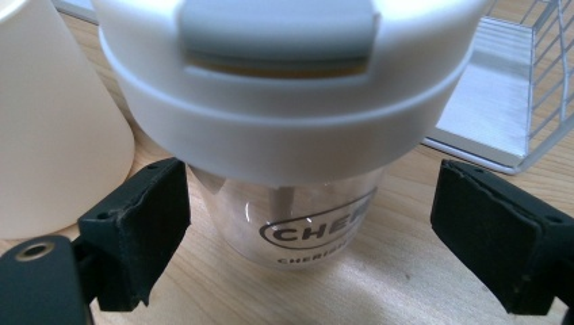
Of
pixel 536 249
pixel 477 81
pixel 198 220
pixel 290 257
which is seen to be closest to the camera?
pixel 536 249

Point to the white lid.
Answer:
[284,102]

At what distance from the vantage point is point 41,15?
0.101 meters

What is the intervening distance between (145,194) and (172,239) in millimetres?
18

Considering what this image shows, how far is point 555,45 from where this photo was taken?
24.4 cm

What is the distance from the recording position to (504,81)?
189 mm

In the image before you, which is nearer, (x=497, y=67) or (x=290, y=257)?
(x=290, y=257)

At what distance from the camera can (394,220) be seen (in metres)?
0.148

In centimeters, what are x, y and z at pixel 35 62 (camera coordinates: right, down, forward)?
(-8.5, -3.4, 10.0)

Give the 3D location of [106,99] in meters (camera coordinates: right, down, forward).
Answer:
(-0.088, -0.031, 0.143)

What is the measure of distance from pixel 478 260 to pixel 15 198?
0.164 m

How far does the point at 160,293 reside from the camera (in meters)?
0.127

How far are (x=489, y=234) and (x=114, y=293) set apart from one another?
8.8cm

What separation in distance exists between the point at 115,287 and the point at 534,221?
91 millimetres

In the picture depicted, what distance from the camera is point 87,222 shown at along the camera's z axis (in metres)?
0.060

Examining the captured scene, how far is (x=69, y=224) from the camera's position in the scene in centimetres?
14.1

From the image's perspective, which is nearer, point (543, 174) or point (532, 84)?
point (543, 174)

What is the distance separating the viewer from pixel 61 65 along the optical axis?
0.111 meters
